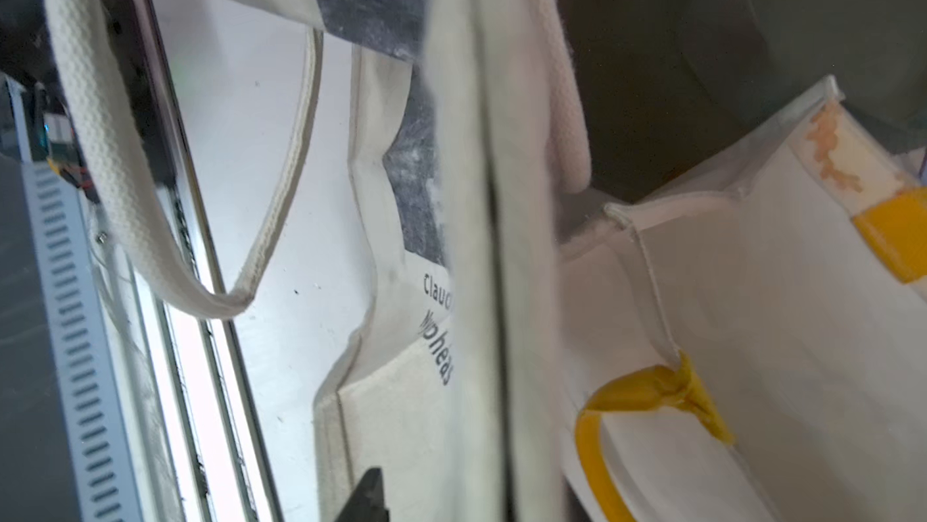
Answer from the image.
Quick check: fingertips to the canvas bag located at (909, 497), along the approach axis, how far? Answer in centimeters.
11.1 centimeters
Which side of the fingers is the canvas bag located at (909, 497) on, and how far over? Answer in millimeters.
Right 264 millimeters
